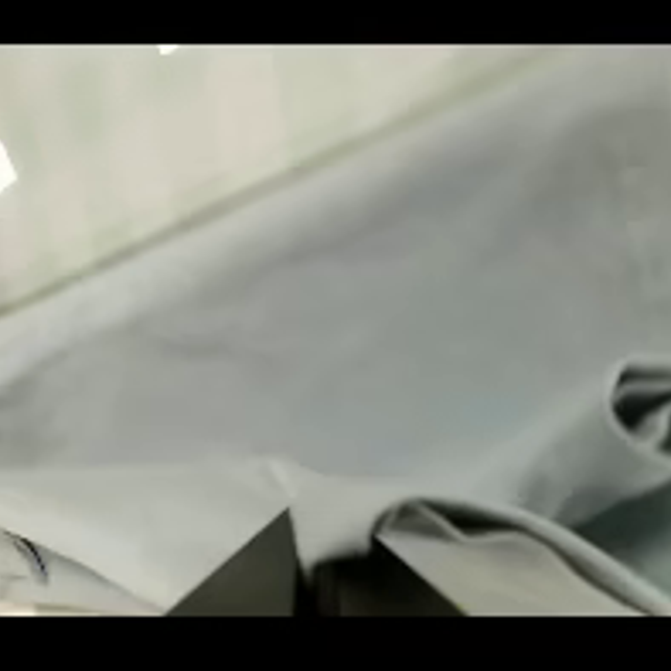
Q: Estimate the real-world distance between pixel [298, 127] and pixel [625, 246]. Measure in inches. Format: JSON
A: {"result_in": 5.1}
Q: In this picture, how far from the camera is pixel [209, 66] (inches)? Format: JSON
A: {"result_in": 12.7}
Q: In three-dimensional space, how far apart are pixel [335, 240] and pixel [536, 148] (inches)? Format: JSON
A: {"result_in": 3.2}
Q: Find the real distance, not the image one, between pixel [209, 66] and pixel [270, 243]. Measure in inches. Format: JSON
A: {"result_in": 3.2}
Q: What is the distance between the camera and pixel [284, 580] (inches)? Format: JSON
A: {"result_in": 5.7}
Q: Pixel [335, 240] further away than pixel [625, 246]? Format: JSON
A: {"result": true}
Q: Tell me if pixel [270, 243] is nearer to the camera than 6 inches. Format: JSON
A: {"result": false}
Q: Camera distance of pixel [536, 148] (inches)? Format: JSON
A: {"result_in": 9.0}
